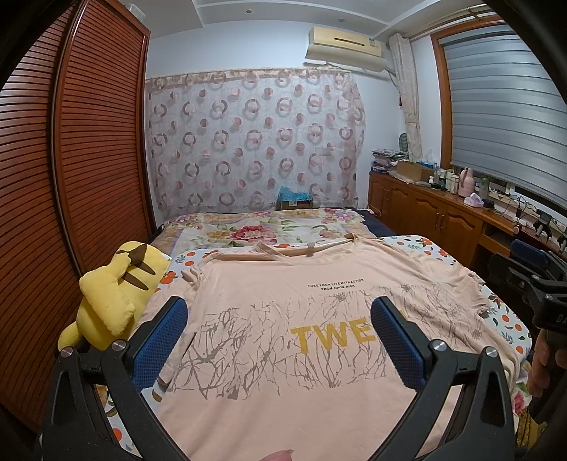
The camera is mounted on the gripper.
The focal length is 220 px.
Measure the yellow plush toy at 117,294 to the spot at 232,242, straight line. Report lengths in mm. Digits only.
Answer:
736
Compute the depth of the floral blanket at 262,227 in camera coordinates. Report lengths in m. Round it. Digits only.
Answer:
1.30
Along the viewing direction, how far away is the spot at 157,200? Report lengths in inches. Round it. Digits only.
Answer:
80
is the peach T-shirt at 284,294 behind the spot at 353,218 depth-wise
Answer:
nope
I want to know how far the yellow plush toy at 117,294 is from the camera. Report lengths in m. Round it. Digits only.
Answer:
0.41
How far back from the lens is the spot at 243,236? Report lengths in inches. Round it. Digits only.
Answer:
46
